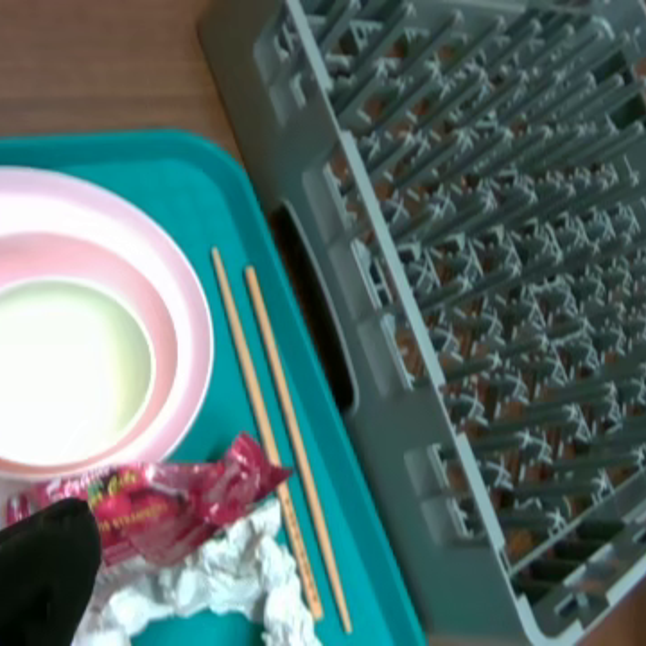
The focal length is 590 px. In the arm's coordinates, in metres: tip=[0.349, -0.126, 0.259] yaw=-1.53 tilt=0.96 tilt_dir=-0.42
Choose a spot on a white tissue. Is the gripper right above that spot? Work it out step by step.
White tissue: pixel (237, 576)
Where the gripper would land: (119, 537)
Error right in the picture ~ 0.065 m
Error up in the picture ~ -0.019 m
Picture right, in the arm's axes = (cos(yaw), sin(yaw)) = (cos(-1.53), sin(-1.53)) = (0.041, -0.999)
Picture up, in the arm's axes = (-sin(yaw), cos(yaw)) = (0.999, 0.041)
Move = error right * picture right + error up * picture up = 0.065 * (0.041, -0.999) + (-0.019) * (0.999, 0.041) = (-0.016, -0.066) m
Goal = tip + move = (0.349, -0.126) + (-0.016, -0.066) = (0.333, -0.192) m
Distance to move = sqrt((-0.016)**2 + (-0.066)**2) = 0.068 m
Lined up (within 0.02 m)? 0.068 >= 0.02, so no
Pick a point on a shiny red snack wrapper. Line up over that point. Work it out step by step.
Shiny red snack wrapper: pixel (165, 503)
Where the gripper would land: (119, 537)
Error right in the picture ~ 0.023 m
Error up in the picture ~ 0.017 m
Picture right, in the arm's axes = (cos(yaw), sin(yaw)) = (cos(-1.53), sin(-1.53)) = (0.041, -0.999)
Picture up, in the arm's axes = (-sin(yaw), cos(yaw)) = (0.999, 0.041)
Move = error right * picture right + error up * picture up = 0.023 * (0.041, -0.999) + 0.017 * (0.999, 0.041) = (0.018, -0.022) m
Goal = tip + move = (0.349, -0.126) + (0.018, -0.022) = (0.367, -0.148) m
Distance to move = sqrt(0.018**2 + (-0.022)**2) = 0.028 m
Lined up before moving (within 0.02 m)? 0.028 >= 0.02, so no
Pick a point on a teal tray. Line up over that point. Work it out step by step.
Teal tray: pixel (162, 167)
Where the gripper would land: (119, 537)
Error right in the picture ~ -0.003 m
Error up in the picture ~ 0.229 m
Picture right, in the arm's axes = (cos(yaw), sin(yaw)) = (cos(-1.53), sin(-1.53)) = (0.041, -0.999)
Picture up, in the arm's axes = (-sin(yaw), cos(yaw)) = (0.999, 0.041)
Move = error right * picture right + error up * picture up = -0.003 * (0.041, -0.999) + 0.229 * (0.999, 0.041) = (0.229, 0.012) m
Goal = tip + move = (0.349, -0.126) + (0.229, 0.012) = (0.578, -0.114) m
Distance to move = sqrt(0.229**2 + 0.012**2) = 0.229 m
Lined up before moving (within 0.02 m)? 0.229 >= 0.02, so no
